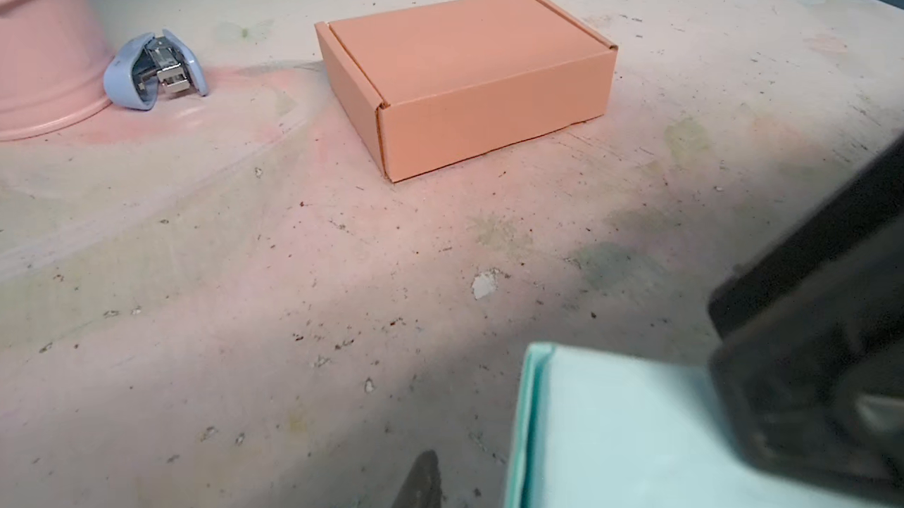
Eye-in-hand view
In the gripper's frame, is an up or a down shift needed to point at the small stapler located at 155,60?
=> Move up.
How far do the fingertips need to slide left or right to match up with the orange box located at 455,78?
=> It's 1.6 cm to the left.
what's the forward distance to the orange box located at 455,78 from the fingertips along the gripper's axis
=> The orange box located at 455,78: 18.6 cm.
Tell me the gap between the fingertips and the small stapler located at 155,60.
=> 31.1 cm.
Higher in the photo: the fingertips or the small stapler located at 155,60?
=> In the photo, the small stapler located at 155,60 appears higher than the fingertips.
